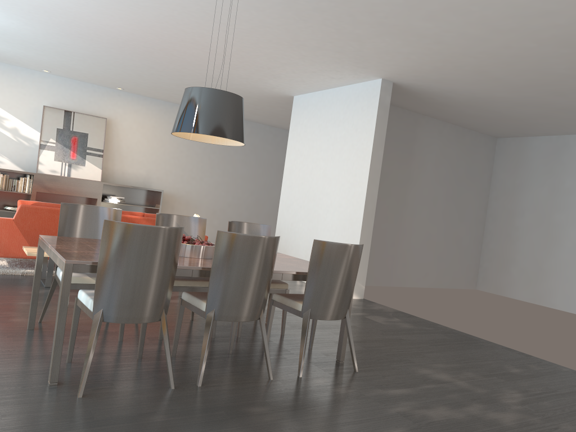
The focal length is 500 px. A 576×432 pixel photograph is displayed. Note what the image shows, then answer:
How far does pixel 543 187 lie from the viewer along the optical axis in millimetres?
9347

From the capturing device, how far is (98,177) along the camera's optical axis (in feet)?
33.5

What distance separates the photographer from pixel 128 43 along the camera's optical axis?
7.02 metres

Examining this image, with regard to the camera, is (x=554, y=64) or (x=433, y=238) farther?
(x=433, y=238)

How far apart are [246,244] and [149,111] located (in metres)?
8.69

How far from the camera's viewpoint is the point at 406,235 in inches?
357

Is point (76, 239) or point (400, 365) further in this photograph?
point (400, 365)

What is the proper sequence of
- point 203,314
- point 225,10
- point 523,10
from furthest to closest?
point 225,10, point 523,10, point 203,314

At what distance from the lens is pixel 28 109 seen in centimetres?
974

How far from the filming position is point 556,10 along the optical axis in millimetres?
4269

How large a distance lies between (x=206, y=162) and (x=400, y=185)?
16.4ft

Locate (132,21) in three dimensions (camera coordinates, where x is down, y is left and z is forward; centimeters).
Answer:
(-231, 189, 606)

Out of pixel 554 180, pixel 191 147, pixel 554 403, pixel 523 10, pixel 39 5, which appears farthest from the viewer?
pixel 191 147

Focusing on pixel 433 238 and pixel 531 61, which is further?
pixel 433 238

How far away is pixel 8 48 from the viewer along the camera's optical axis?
8.26 metres

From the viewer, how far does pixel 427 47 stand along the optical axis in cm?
558

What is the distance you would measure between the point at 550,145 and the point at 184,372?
853 cm

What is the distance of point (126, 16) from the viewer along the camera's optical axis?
19.4 feet

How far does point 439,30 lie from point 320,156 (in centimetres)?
331

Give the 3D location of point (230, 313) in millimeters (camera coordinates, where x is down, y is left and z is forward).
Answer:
(655, 373, 3224)

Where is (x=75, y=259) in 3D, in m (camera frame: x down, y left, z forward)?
(0.27, 1.21, 2.85)

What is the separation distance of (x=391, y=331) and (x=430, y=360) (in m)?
0.96

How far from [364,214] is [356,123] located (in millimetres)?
1389
